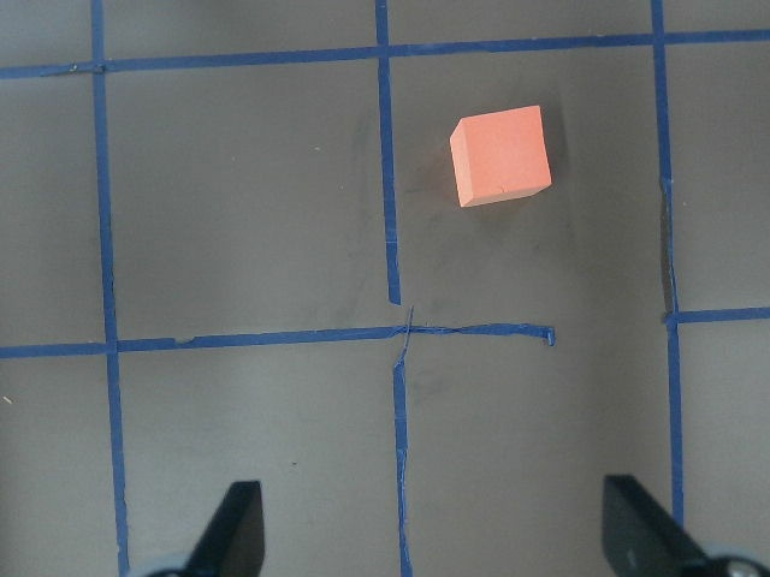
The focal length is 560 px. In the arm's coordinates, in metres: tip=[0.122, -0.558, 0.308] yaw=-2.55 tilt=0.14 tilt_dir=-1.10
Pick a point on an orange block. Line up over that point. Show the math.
Orange block: at (498, 147)
Going straight down, the gripper lands at: (399, 372)
Error right in the picture ≈ 0.076 m
Error up in the picture ≈ 0.171 m
Picture right, in the arm's axes = (cos(yaw), sin(yaw)) = (cos(-2.55), sin(-2.55)) = (-0.830, -0.558)
Picture up, in the arm's axes = (-sin(yaw), cos(yaw)) = (0.558, -0.830)
Move = error right * picture right + error up * picture up = 0.076 * (-0.830, -0.558) + 0.171 * (0.558, -0.830) = (0.032, -0.184) m
Goal = tip + move = (0.122, -0.558) + (0.032, -0.184) = (0.154, -0.742) m
Distance to move = sqrt(0.032^2 + (-0.184)^2) = 0.187 m
Lined up before the move (within 0.02 m)? 0.187 >= 0.02, so no
